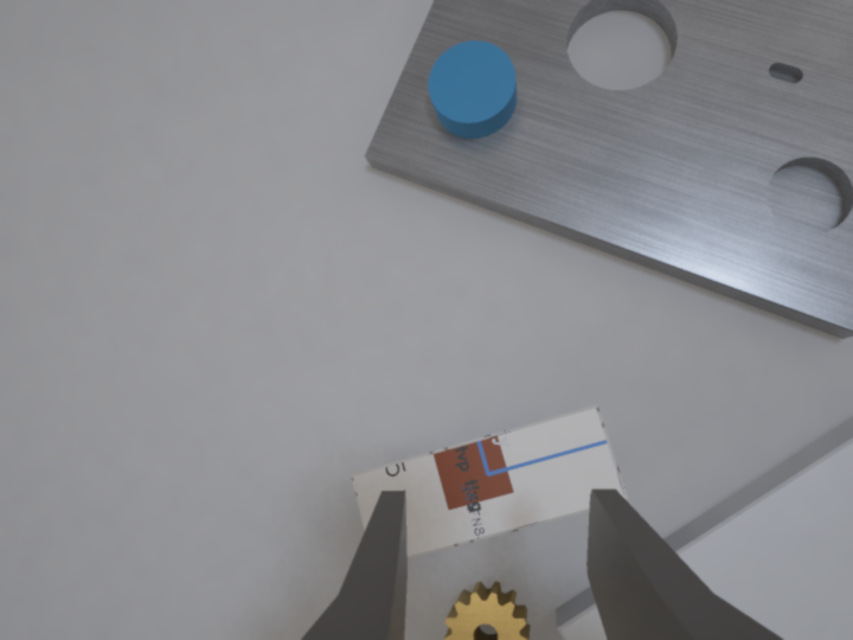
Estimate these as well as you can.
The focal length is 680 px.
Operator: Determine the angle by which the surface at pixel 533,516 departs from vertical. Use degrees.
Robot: 89°
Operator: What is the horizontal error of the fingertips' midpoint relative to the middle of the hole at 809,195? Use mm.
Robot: 120 millimetres
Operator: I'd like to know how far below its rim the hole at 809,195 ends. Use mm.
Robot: 7 millimetres
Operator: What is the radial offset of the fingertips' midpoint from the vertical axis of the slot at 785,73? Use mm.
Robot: 147 millimetres
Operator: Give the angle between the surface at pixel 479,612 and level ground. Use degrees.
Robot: 0°
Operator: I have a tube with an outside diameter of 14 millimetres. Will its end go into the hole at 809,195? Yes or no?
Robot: yes
